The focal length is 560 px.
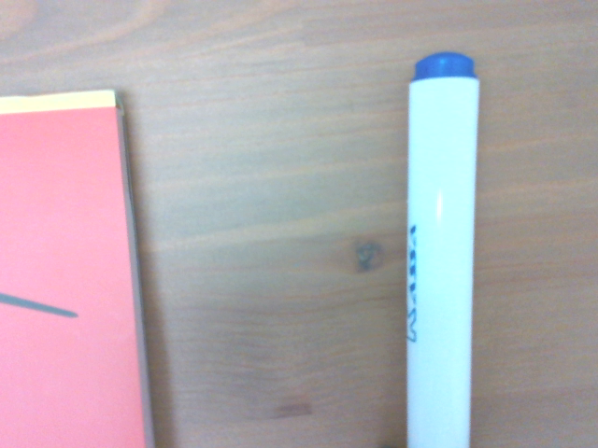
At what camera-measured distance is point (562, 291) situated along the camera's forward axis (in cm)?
14.2

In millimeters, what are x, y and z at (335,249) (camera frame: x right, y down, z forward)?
(9, 8, 140)

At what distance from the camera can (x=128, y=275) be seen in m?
0.131

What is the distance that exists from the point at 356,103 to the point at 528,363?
78 mm

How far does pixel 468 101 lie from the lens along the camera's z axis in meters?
0.118

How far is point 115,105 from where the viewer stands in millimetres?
128

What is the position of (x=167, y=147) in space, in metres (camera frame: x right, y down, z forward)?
(-0.032, -0.017, 0.136)

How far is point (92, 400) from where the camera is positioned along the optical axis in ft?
0.432

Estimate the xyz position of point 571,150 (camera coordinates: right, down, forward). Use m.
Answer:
(0.066, -0.017, 0.140)

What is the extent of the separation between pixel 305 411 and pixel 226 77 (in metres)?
0.085

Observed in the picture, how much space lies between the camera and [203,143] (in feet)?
0.449

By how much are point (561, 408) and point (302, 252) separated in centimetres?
7.7

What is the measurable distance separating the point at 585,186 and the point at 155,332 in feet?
0.366

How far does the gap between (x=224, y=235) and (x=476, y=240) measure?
0.204 feet

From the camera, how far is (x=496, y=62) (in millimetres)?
138

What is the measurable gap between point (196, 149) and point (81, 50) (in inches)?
1.37

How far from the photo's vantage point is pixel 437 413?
12.5cm

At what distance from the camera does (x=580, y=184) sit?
141 millimetres
